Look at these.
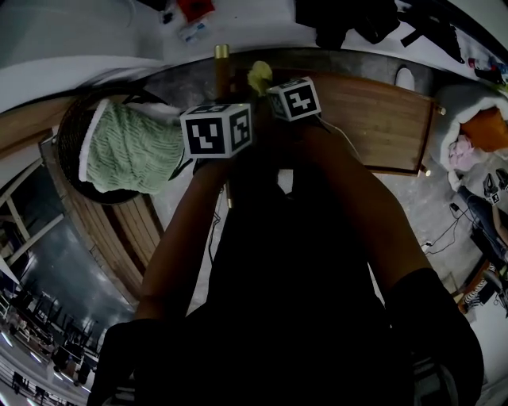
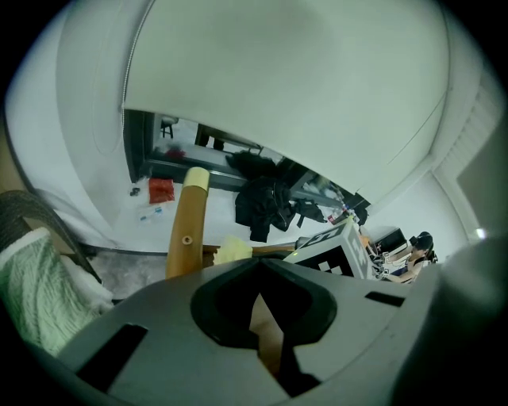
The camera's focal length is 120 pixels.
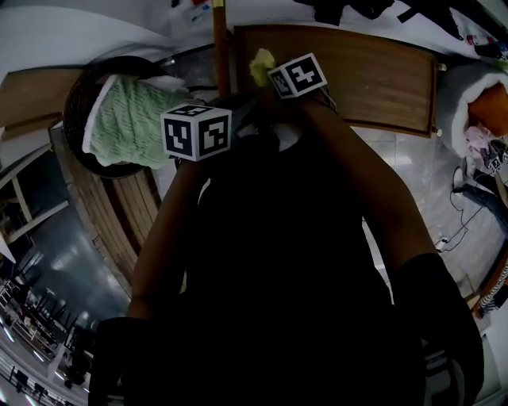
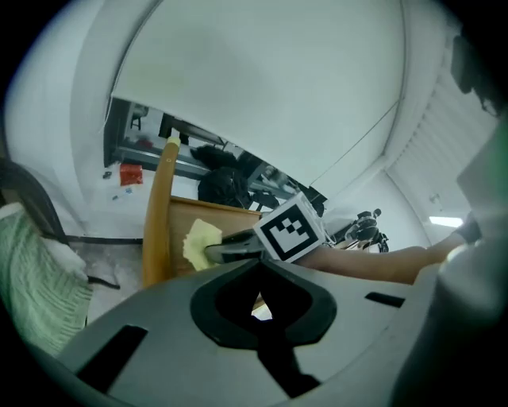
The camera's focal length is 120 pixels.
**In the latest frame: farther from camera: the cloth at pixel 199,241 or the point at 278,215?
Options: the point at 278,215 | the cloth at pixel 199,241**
the cloth at pixel 199,241

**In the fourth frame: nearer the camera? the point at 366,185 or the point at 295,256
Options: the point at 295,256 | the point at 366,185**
the point at 295,256

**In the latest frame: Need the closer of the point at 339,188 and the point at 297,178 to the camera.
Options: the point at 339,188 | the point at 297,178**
the point at 297,178

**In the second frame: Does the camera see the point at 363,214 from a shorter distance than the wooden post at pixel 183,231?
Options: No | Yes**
No

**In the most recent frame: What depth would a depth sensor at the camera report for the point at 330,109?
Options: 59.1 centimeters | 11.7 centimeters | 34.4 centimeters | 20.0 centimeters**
59.1 centimeters

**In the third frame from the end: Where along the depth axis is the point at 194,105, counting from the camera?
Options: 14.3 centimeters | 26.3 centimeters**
26.3 centimeters

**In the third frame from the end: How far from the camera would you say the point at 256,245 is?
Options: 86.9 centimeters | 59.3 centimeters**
59.3 centimeters

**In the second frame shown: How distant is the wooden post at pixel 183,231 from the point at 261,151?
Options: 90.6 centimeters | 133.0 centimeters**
133.0 centimeters

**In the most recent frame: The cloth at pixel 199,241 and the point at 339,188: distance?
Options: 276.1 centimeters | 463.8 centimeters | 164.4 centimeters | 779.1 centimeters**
276.1 centimeters

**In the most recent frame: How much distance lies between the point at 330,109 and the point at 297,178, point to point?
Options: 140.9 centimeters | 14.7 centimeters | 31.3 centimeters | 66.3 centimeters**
66.3 centimeters

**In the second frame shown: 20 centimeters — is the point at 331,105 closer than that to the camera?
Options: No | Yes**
No

